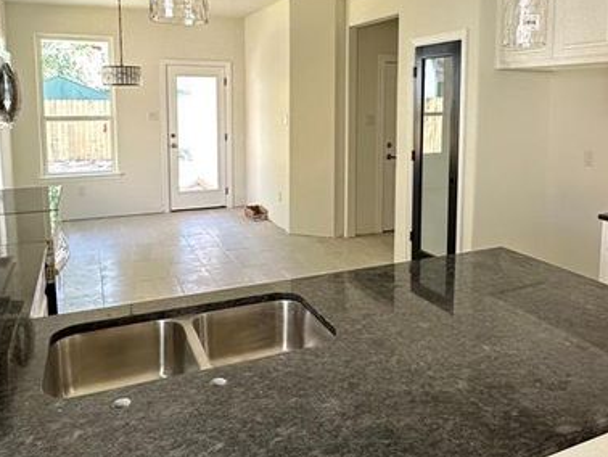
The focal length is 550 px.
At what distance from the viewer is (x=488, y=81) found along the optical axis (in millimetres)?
3775

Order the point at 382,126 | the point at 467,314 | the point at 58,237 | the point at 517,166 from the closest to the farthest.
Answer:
the point at 467,314
the point at 58,237
the point at 517,166
the point at 382,126

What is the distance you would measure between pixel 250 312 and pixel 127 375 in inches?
15.6

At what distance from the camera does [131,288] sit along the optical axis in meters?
4.62

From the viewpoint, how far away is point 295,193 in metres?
6.11

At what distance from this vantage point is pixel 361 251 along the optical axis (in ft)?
18.6

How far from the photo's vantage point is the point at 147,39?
22.4 ft

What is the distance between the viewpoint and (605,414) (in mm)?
1171

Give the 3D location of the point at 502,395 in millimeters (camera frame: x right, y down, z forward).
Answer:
(434, 353, 1246)

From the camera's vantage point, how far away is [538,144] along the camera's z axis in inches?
159

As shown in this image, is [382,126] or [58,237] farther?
[382,126]

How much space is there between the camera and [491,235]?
13.2 ft

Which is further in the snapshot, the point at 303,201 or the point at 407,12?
the point at 303,201

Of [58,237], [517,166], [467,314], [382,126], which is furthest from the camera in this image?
[382,126]

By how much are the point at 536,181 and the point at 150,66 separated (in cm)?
500

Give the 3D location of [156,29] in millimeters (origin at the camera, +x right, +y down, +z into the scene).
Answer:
(-1869, -2549, 6824)

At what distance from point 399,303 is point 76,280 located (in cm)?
377

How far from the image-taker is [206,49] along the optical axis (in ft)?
23.4

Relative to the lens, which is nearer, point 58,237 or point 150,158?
point 58,237

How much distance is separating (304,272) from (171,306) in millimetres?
3288

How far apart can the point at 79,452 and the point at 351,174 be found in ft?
17.0

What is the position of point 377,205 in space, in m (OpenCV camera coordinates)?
(0.84, -0.30, 6.26)

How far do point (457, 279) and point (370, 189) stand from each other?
4.30 meters
